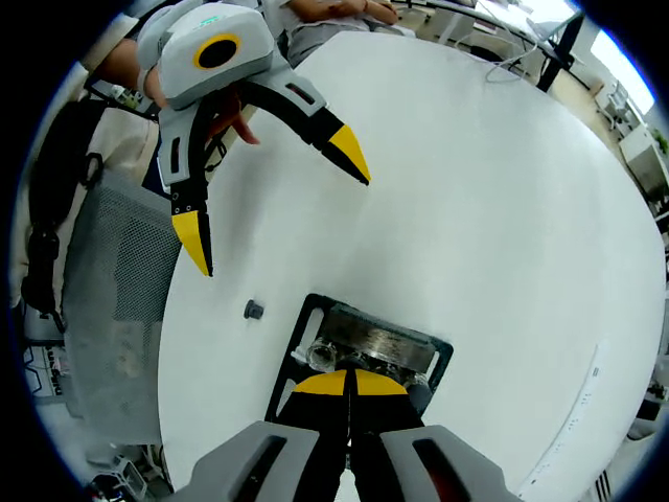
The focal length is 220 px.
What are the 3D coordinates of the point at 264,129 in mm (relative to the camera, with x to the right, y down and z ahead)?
(-102, -172, 230)

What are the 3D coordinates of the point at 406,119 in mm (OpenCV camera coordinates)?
(70, -168, 210)

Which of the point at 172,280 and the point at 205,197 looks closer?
the point at 205,197

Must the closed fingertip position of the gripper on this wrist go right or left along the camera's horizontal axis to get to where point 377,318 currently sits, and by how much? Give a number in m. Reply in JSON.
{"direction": "right", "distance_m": 0.024}

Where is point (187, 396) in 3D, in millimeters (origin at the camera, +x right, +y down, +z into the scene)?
(-204, 170, 193)

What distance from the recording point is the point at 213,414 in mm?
187

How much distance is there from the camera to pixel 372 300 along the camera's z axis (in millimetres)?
186

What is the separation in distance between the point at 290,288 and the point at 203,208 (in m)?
0.10

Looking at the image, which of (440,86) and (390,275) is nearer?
(390,275)

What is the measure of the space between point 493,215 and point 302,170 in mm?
202

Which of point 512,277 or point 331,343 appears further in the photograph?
point 512,277

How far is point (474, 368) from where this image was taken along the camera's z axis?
16.6cm

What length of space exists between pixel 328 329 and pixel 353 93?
0.28m

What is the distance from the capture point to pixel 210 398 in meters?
0.19

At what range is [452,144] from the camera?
0.20m

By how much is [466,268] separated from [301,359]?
0.555ft

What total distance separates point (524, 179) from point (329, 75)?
11.72 inches

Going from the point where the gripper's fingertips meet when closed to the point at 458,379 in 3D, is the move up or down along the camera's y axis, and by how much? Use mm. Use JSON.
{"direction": "down", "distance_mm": 44}

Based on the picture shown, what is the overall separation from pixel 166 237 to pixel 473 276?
0.35 metres

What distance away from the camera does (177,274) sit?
21.5cm

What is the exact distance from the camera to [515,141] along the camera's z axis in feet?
0.63

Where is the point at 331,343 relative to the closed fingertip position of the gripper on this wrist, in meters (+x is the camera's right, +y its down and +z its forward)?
(-0.013, -0.009, 0.015)

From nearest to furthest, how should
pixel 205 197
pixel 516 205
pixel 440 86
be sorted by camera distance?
pixel 205 197
pixel 516 205
pixel 440 86

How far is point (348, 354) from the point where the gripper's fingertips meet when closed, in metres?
0.01

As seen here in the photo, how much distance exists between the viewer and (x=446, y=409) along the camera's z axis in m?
0.16

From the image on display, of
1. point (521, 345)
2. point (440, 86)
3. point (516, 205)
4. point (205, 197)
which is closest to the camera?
point (205, 197)

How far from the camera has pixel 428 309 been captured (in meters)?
0.18
